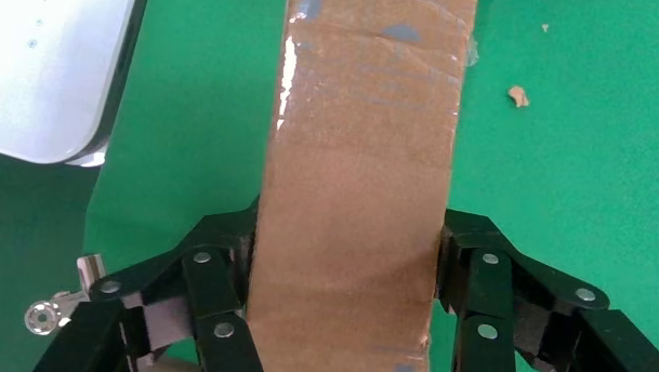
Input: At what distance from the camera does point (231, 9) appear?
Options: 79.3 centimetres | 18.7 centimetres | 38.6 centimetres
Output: 38.6 centimetres
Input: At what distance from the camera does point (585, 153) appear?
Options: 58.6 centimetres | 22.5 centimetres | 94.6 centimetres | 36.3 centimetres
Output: 36.3 centimetres
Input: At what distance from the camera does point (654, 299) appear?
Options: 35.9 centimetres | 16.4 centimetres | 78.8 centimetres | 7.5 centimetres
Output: 35.9 centimetres
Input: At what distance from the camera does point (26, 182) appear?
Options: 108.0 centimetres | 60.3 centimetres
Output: 108.0 centimetres
